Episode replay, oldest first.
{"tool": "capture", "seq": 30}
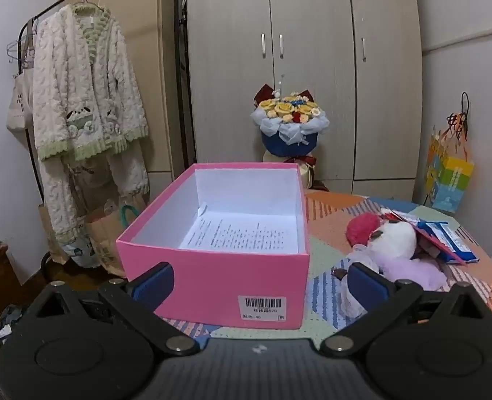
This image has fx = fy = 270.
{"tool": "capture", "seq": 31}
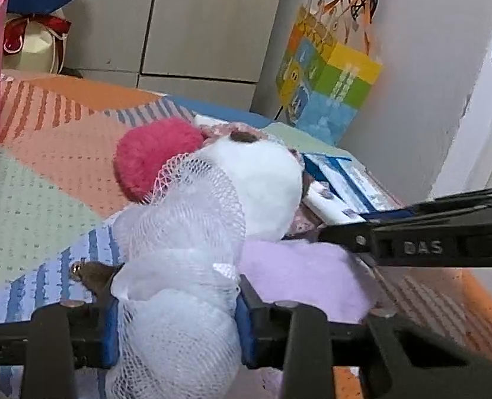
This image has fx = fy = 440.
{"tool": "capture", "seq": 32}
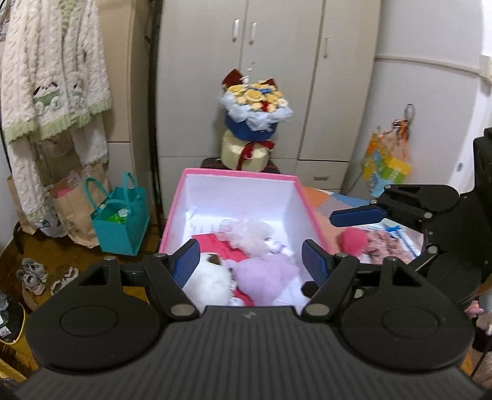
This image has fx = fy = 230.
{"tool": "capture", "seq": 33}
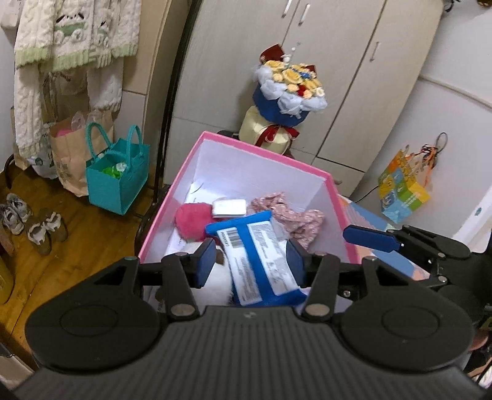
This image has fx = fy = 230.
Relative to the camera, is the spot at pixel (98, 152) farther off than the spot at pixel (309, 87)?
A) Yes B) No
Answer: A) Yes
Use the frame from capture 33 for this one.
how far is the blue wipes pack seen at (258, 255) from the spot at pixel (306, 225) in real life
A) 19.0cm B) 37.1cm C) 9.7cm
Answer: C) 9.7cm
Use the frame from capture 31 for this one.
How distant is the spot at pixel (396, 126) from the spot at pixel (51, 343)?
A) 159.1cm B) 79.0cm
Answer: B) 79.0cm
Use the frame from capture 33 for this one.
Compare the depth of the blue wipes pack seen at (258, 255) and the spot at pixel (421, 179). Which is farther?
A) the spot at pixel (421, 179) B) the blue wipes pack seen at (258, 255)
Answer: A) the spot at pixel (421, 179)
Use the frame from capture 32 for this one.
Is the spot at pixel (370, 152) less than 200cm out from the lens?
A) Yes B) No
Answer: A) Yes
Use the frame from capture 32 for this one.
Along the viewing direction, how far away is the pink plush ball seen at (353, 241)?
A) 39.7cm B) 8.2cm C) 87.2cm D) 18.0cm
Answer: A) 39.7cm
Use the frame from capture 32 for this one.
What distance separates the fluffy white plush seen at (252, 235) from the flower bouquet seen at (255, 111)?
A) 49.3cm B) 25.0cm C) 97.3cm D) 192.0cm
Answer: A) 49.3cm
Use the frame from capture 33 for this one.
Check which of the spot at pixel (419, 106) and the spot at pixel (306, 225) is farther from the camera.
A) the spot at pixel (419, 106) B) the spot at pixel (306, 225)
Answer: A) the spot at pixel (419, 106)
